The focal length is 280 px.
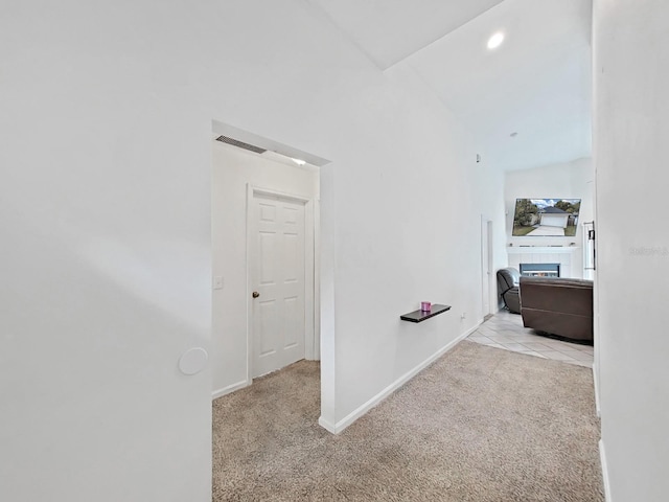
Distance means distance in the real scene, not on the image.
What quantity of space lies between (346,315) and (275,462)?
1036 millimetres

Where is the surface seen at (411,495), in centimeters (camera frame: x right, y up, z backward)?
(42, -132, -155)

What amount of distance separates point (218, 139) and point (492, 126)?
13.8ft

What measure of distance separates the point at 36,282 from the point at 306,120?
5.18 ft

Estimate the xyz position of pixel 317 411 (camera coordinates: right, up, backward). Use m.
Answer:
(-0.14, -1.33, -2.36)

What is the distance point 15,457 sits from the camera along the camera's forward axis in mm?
933

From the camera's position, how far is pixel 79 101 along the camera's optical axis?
1069 mm

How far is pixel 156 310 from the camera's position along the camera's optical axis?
4.03 feet

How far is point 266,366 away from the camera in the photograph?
318 centimetres

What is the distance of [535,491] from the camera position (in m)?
1.57

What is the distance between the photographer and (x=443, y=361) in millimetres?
3416

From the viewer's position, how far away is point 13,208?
936 millimetres

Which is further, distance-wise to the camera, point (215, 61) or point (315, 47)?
point (315, 47)

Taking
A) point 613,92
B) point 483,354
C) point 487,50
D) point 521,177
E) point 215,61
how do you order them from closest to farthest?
point 613,92
point 215,61
point 487,50
point 483,354
point 521,177

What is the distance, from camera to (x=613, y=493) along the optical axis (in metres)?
1.27

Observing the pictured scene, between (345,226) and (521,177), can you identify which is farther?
(521,177)

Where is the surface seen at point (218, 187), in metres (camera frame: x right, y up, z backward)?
(-1.09, 0.60, -2.69)

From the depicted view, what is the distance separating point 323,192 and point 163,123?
1142 millimetres

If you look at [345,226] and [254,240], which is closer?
[345,226]

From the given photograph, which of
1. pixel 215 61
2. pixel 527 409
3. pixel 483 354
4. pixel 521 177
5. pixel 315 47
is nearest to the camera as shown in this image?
pixel 215 61

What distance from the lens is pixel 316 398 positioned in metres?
2.56

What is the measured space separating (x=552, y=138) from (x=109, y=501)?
7202mm

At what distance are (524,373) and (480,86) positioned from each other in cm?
336
